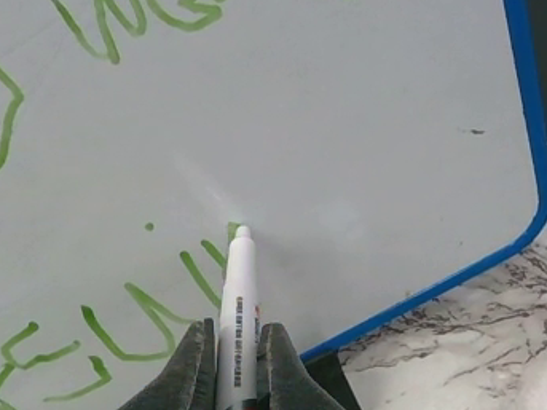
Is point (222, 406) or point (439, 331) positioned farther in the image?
point (439, 331)

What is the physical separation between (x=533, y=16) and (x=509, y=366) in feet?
0.484

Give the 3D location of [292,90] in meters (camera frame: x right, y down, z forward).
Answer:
(0.005, -0.029, 0.165)

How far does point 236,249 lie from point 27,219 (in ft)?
0.186

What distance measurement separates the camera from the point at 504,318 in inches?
9.24

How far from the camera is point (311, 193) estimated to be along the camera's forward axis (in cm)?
18.3

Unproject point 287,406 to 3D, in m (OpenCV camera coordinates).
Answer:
(0.002, 0.031, 0.093)

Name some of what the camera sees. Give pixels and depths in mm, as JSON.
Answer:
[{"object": "marker", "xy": [235, 289], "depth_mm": 157}, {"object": "whiteboard", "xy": [235, 110], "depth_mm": 164}]

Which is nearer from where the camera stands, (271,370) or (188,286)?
(271,370)

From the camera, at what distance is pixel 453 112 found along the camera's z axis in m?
0.181

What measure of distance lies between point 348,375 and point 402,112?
111mm

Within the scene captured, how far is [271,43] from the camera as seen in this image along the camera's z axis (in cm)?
15.8

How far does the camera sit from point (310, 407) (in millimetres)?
93

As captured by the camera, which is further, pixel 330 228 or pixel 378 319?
pixel 378 319

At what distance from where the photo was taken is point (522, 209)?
0.681 feet

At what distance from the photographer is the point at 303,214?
0.186 meters

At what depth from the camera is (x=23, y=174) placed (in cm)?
16.1

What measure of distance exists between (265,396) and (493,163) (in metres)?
0.125
